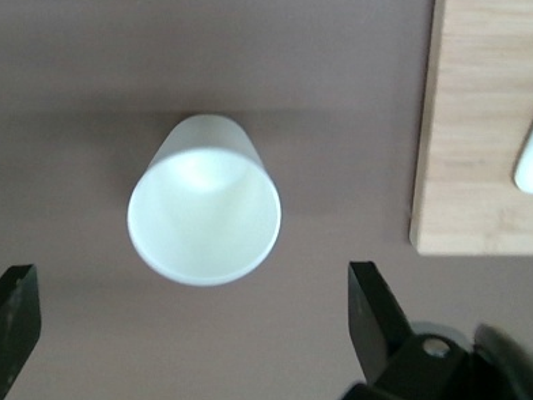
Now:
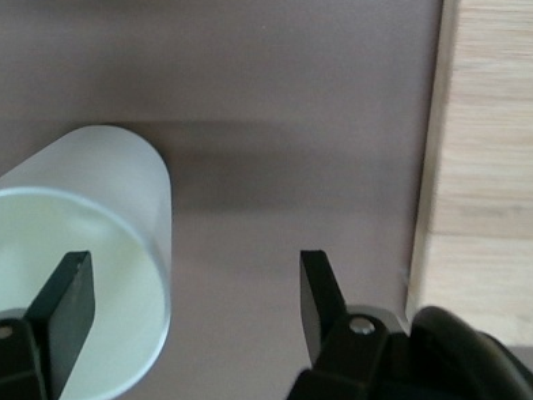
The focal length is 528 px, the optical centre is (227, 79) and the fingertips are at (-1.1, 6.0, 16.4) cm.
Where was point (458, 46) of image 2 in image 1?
[442, 58]
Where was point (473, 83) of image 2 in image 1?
[452, 81]
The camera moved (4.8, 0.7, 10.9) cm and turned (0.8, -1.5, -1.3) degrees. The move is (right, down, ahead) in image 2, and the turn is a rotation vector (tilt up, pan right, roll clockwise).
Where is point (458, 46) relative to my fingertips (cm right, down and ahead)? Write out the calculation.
Match in image 1: (442, 58)
Lens distortion: small
With the camera's turn undone = (442, 58) rotated by (-0.8, 1.5, 1.3) degrees = (459, 70)
Parallax in y = 70 - 46 = 24 px
Pixels from centre = 70 - 79 = -9 px
Depth = (focal length * move down - pixels from centre * move ahead) / parallax = (528 * 0.7 - (-9) * 10.9) / 24 = (369.6 - (-98.1)) / 24 = 467.7 / 24 = 19.5 cm
Right of the camera = (x - centre x) * depth / focal length = (458 - 227) * 19.5 / 528 = 8.5 cm
Down from the camera = (y - centre y) * depth / focal length = (46 - 79) * 19.5 / 528 = -1.2 cm
Offset = (right, down, depth) - fingertips = (8.5, -1.2, 19.5) - (-1.1, 6.0, 16.4) = (9.6, -7.2, 3.1) cm
Between the fingers? no
